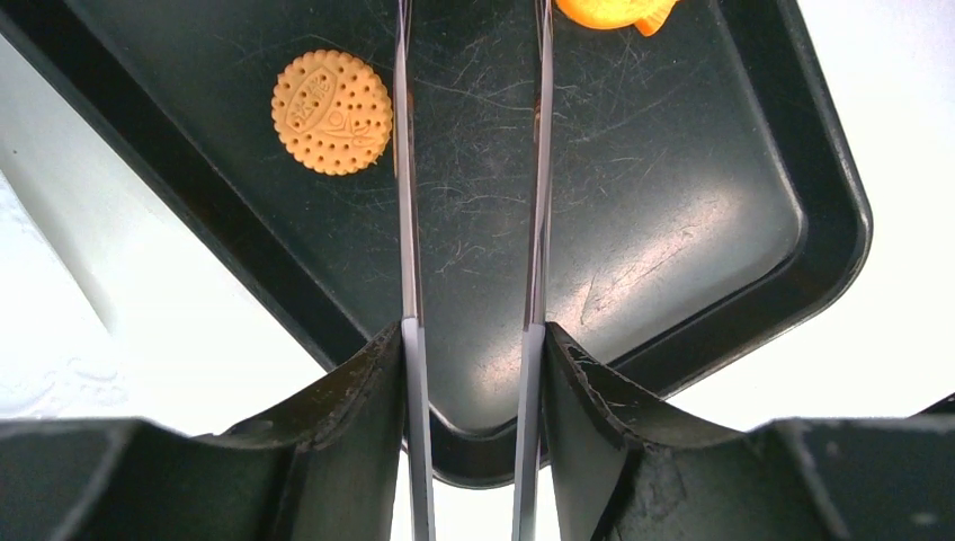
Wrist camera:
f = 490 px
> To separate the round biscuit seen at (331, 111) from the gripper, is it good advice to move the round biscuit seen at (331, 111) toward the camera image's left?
yes
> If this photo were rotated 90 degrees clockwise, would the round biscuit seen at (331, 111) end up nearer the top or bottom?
top
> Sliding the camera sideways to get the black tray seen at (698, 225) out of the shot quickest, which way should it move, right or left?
left
